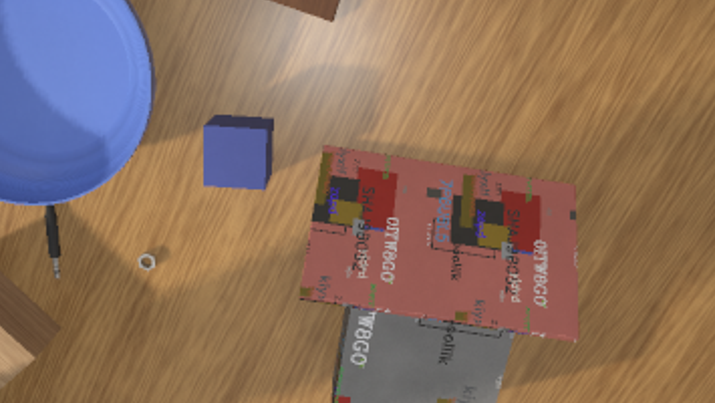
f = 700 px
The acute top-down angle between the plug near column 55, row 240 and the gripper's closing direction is 89 degrees.
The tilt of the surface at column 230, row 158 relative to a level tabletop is 0 degrees.
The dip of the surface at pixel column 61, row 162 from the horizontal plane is 34 degrees.
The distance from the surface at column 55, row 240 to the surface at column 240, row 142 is 0.134 m.
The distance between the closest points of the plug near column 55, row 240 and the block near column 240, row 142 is 0.096 m.
